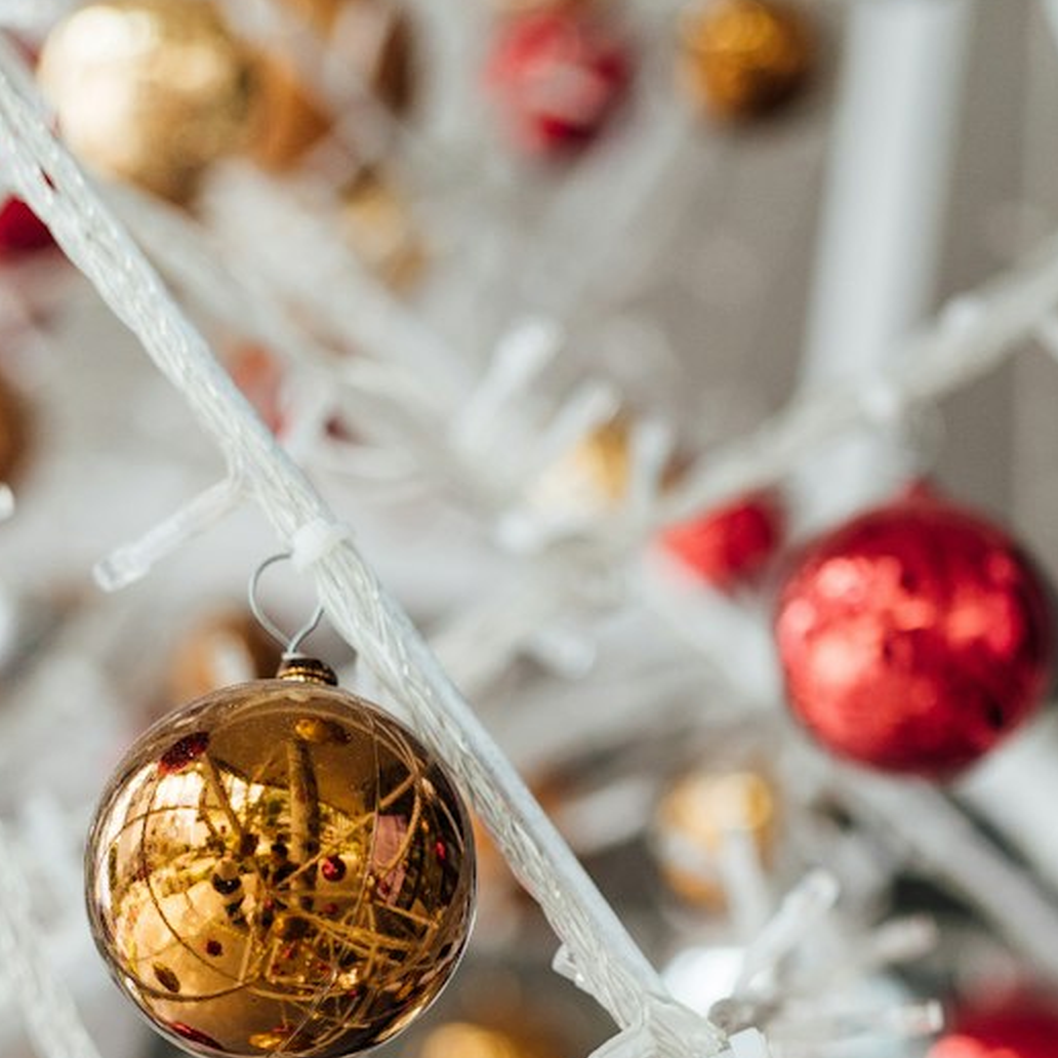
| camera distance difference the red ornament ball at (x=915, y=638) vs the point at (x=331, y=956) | 17.6 centimeters |
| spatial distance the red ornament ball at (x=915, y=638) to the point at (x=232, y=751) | 21.3 centimeters |
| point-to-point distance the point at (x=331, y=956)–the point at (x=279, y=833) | 2.2 centimeters |
